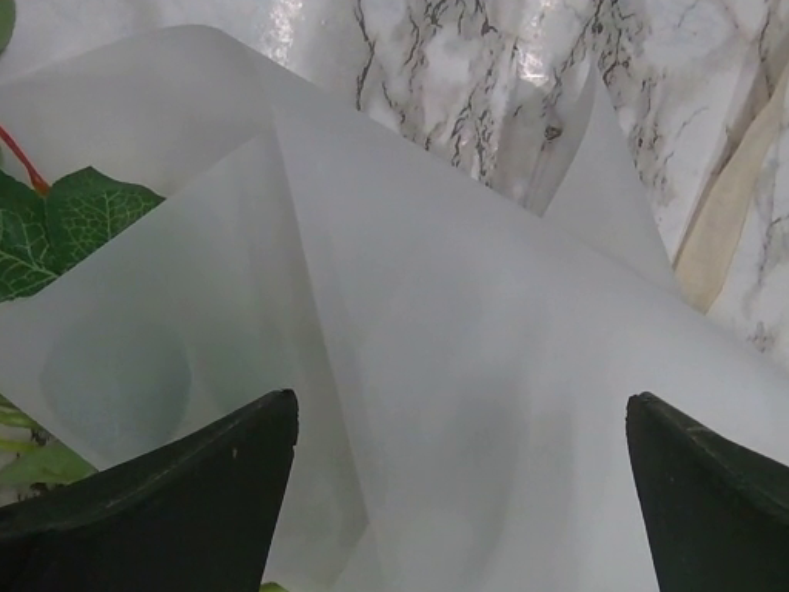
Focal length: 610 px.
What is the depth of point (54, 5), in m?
0.167
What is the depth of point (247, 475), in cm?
11.9
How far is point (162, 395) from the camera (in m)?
0.155
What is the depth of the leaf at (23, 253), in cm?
14.8
